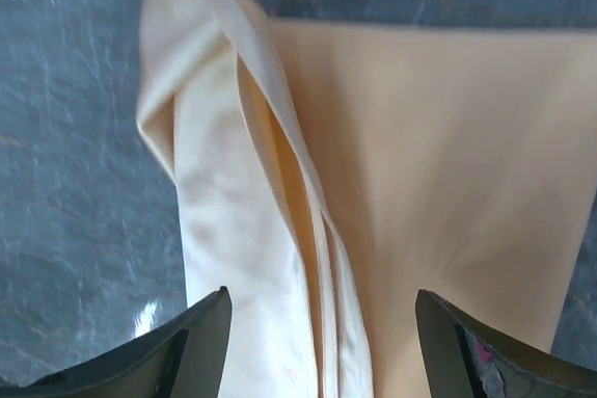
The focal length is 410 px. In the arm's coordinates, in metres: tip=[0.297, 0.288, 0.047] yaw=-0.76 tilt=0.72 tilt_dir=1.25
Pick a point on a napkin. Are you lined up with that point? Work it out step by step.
Napkin: pixel (465, 151)
Going straight down, the gripper lands at: (343, 282)
Error right in the image ≈ 0.045 m
Error up in the image ≈ 0.053 m
Image right, in the arm's axes = (cos(yaw), sin(yaw)) = (cos(-0.76), sin(-0.76)) = (0.725, -0.689)
Image up, in the arm's axes = (-sin(yaw), cos(yaw)) = (0.689, 0.725)
Move = error right · image right + error up · image up = 0.045 · (0.725, -0.689) + 0.053 · (0.689, 0.725) = (0.069, 0.007) m
Goal = tip + move = (0.297, 0.288) + (0.069, 0.007) = (0.366, 0.295) m
Length of the move = √(0.069² + 0.007²) = 0.069 m
Lined up (within 0.02 m)? 0.069 ≥ 0.02, so no
